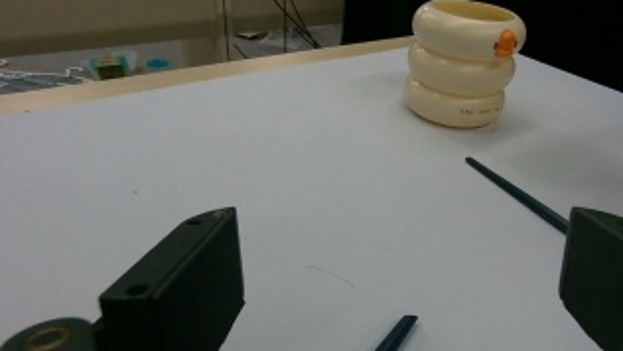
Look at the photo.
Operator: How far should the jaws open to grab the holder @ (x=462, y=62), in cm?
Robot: Close to 9.3 centimetres.
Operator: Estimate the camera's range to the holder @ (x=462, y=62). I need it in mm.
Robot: Approximately 366 millimetres.
